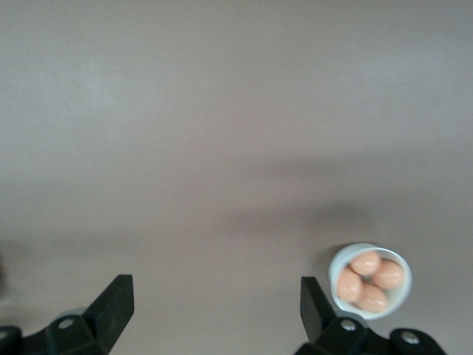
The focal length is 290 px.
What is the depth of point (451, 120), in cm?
43.2
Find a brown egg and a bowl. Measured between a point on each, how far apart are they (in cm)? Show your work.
Brown egg: at (388, 277), depth ≈ 42.6 cm
Bowl: at (396, 295), depth ≈ 44.0 cm
Offset across the image ≈ 3.9 cm
Depth offset = 44.0 - 42.6 = 1.4 cm
Straight-line distance = √(offset across the image² + depth offset²) = √(3.9² + 1.4²) = 4.1 cm
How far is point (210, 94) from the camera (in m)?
0.405
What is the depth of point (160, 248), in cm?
44.4
